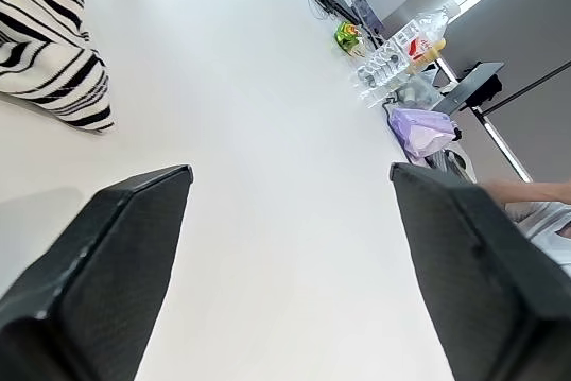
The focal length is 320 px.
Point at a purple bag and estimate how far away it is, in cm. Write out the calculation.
Position in the image: (426, 131)
Edges: (395, 131), (454, 137)
Span in the image = √((454 − 395)² + (137 − 131)²) = 59 px
True span ≈ 12.1 cm
Depth = focal length × true span / span in the image = 320 × 12.1 / 59 = 65.6 cm
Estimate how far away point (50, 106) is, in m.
0.128
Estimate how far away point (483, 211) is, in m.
0.066
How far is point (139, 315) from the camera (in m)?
0.072
